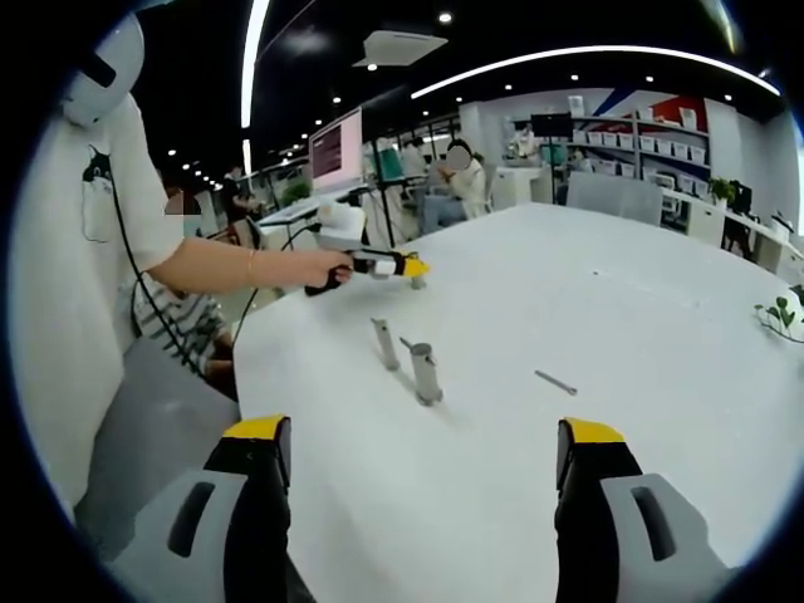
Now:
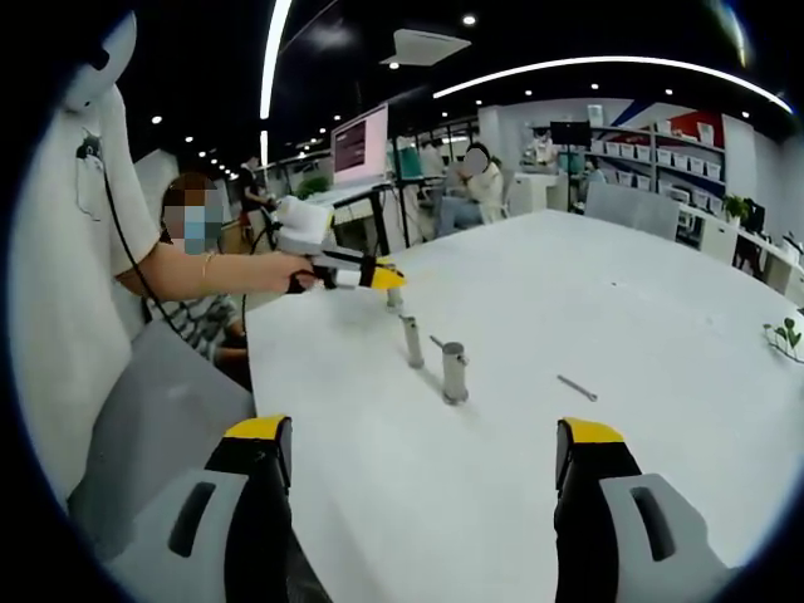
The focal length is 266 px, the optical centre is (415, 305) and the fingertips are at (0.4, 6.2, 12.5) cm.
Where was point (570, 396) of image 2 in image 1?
[549, 391]
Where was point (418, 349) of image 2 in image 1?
[393, 352]
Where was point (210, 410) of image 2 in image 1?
[201, 421]
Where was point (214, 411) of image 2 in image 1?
[203, 422]
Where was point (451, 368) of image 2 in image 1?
[421, 369]
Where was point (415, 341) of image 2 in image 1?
[388, 343]
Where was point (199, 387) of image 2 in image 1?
[190, 400]
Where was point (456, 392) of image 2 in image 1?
[430, 393]
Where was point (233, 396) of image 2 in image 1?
[221, 407]
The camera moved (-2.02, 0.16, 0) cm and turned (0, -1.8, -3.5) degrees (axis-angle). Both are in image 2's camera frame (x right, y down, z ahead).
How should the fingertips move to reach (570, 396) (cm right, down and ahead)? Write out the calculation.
Same point in image 1: (549, 391)
Lens distortion: too large to triangulate
Estimated depth ≈ 22.7 cm
Right of the camera ≈ 15.8 cm
Down from the camera ≈ 9.3 cm
From the fingertips = (right, down, depth) - fingertips = (15.8, 9.3, 22.7) - (0.4, 6.2, 12.5) = (15.4, 3.1, 10.2) cm
Between the fingers? no
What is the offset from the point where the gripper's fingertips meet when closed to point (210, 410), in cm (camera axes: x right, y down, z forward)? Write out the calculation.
Same point in image 1: (201, 421)
Lens distortion: too large to triangulate
Estimated depth ≈ 20.8 cm
Right of the camera ≈ -22.3 cm
Down from the camera ≈ 11.5 cm
From the fingertips = (right, down, depth) - fingertips = (-22.3, 11.5, 20.8) - (0.4, 6.2, 12.5) = (-22.7, 5.3, 8.3) cm
Between the fingers? no
